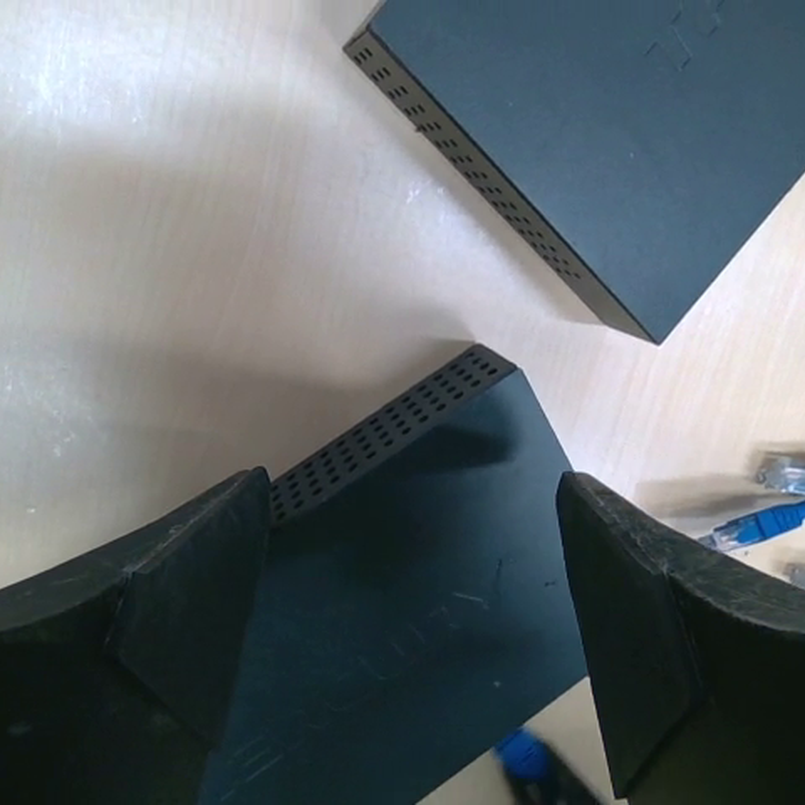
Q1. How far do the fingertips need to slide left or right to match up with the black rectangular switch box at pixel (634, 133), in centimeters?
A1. 4.8 centimeters right, roughly.

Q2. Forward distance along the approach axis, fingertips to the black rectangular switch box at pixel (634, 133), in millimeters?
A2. 55 millimeters along the approach axis.

